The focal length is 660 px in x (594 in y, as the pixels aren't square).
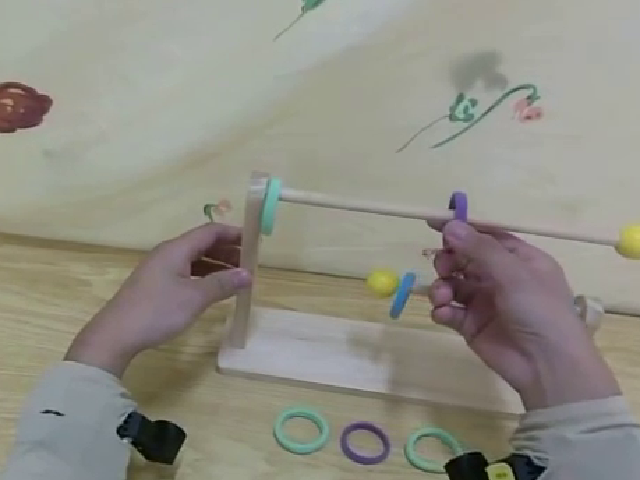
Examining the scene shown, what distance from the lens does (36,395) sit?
0.39m

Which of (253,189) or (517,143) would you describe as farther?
(517,143)

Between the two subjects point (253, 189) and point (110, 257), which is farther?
point (110, 257)

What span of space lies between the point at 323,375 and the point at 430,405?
0.310 feet

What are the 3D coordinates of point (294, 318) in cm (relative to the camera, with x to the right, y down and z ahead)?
(-2.4, 8.0, 60.5)

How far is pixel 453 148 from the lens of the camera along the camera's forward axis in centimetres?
55.3

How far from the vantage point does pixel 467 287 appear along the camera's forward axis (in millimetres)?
476

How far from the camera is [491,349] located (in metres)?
0.44

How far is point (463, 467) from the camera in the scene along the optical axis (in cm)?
42.9

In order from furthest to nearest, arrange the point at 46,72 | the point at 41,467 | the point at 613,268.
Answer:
the point at 613,268
the point at 46,72
the point at 41,467

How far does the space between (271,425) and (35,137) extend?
1.106 feet

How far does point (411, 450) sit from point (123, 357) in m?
0.24

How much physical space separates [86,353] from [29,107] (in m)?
0.25

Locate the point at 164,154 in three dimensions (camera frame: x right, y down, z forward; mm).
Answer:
(-134, -83, 565)

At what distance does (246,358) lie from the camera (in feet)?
1.81

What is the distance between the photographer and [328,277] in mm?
648

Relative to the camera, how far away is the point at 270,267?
0.65 metres

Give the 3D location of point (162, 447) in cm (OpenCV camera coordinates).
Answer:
(-11.0, 16.1, 44.4)

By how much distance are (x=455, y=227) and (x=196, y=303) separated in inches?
7.08

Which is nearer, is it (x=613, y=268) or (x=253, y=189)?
(x=253, y=189)

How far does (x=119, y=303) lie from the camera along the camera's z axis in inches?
16.87

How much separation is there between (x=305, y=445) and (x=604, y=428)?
219mm

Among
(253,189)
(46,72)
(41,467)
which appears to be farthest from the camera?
(46,72)
